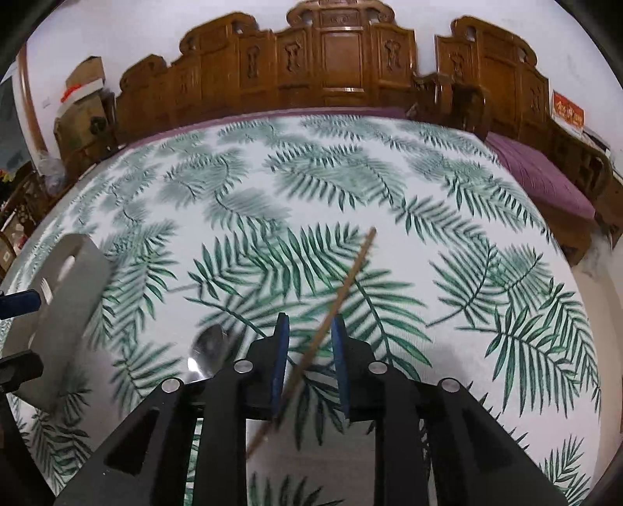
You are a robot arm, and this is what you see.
- Let me check the distance from the single wooden chopstick at pixel (347, 280) to the surface at (289, 194). Answer in a sentence.
- The real-world distance between the single wooden chopstick at pixel (347, 280) and the surface at (289, 194) is approximately 13.5 cm.
- Camera-to-single wooden chopstick at pixel (347, 280) range? Answer in a sentence.
- The depth of the single wooden chopstick at pixel (347, 280) is 18.1 cm.
- From this vantage point, how far off is the surface at (141, 358)? Answer in a sentence.
- From the look of it, the surface at (141, 358) is 14.5 cm from the camera.
- Report the depth value at the surface at (437, 289). Answer in a sentence.
- In camera coordinates, the surface at (437, 289) has a depth of 16.7 cm.
- Need to know if the surface at (289, 194) is further from the camera than the surface at (279, 454). Yes or no?
- yes
- Distance of the surface at (227, 300) from the lens? Answer in a sentence.
- The range from the camera to the surface at (227, 300) is 17.7 cm.
- depth of the surface at (232, 243)
Answer in a sentence.
- The camera sees the surface at (232, 243) at a depth of 22.0 cm.
